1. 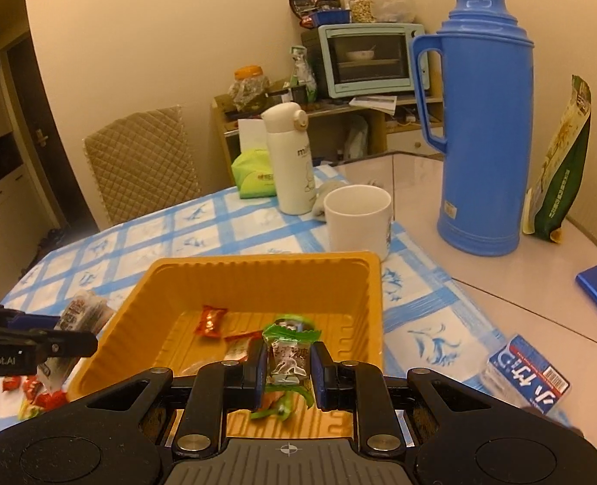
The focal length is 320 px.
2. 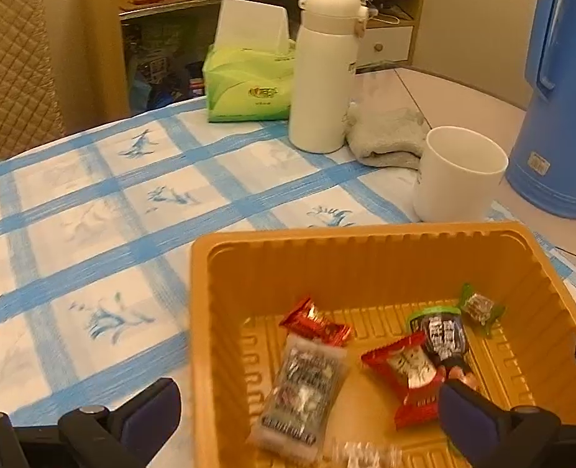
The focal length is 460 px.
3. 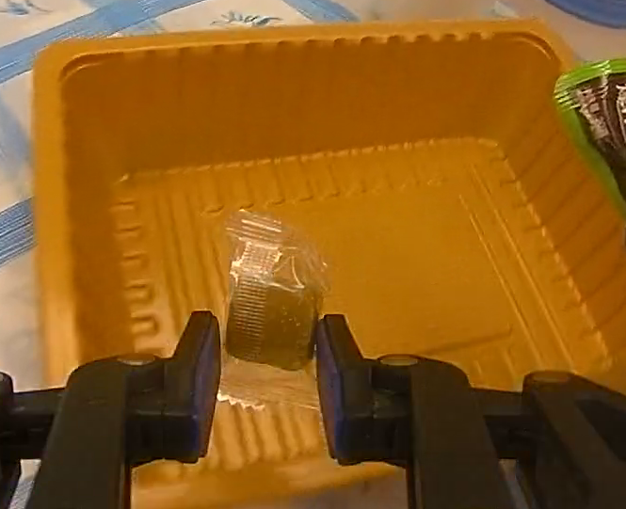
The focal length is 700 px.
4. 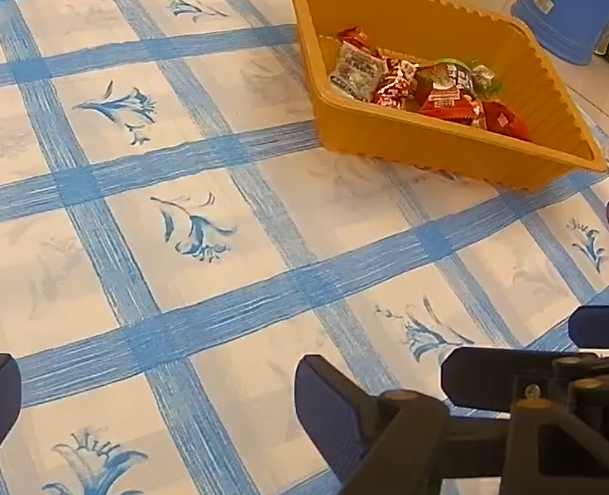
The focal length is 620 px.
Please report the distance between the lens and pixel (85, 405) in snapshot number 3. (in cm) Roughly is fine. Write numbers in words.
nine centimetres

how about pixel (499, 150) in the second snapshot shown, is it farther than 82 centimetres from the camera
no

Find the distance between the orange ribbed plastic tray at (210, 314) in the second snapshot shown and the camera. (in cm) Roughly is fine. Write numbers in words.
twenty-eight centimetres

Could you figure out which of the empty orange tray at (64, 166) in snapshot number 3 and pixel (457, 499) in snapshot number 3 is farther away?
the empty orange tray at (64, 166) in snapshot number 3

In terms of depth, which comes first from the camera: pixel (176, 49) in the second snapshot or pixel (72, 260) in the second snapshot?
pixel (72, 260) in the second snapshot

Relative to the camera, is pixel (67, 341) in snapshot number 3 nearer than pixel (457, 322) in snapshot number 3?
yes

